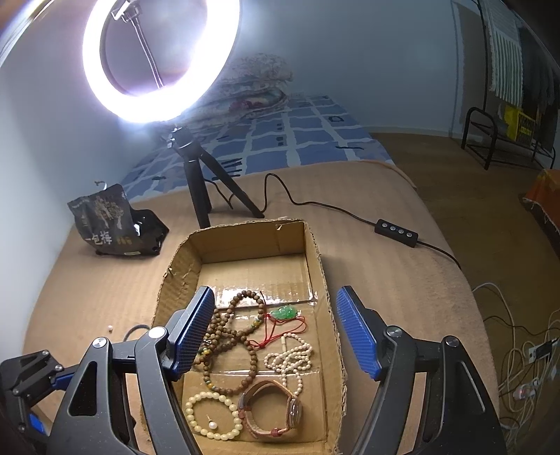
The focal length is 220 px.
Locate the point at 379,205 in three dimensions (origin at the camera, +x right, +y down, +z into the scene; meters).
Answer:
(0.182, -0.046, 0.346)

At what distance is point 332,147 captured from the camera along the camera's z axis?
0.56 meters

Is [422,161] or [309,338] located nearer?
[309,338]

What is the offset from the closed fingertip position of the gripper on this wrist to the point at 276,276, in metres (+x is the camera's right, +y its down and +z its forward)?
(0.000, 0.021, 0.146)

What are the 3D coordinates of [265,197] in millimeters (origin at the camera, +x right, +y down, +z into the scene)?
(-19, -67, 412)

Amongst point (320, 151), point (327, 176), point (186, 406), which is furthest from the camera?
point (320, 151)

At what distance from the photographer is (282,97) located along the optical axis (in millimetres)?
861

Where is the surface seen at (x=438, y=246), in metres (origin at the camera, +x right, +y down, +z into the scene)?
(0.251, 0.022, 0.262)

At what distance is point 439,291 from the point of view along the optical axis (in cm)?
21.3

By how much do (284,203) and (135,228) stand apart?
269 mm

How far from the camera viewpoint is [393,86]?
1112mm

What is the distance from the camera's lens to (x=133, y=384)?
0.18 m

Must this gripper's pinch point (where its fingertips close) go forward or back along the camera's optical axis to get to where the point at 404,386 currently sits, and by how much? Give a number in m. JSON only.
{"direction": "back", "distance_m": 0.084}

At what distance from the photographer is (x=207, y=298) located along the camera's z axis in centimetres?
10.4

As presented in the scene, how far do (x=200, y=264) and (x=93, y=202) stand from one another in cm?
25.3

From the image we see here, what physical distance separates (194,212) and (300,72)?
4.158 ft

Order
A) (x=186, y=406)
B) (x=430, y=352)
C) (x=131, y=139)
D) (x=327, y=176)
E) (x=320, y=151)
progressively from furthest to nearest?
(x=131, y=139), (x=320, y=151), (x=327, y=176), (x=186, y=406), (x=430, y=352)

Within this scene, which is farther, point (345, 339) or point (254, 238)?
point (254, 238)

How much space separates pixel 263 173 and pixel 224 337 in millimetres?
368

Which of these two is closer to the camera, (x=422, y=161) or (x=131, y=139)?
(x=131, y=139)

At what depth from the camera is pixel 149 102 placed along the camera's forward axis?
20.6cm

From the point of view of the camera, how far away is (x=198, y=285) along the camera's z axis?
28.0cm

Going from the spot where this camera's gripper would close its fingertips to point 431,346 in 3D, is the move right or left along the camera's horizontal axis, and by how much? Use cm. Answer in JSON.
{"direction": "right", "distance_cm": 6.6}

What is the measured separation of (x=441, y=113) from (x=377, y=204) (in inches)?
66.81

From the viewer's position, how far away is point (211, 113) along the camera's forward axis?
89.4 cm

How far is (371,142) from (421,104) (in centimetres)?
126.1

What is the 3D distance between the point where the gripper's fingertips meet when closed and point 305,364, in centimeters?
11.8
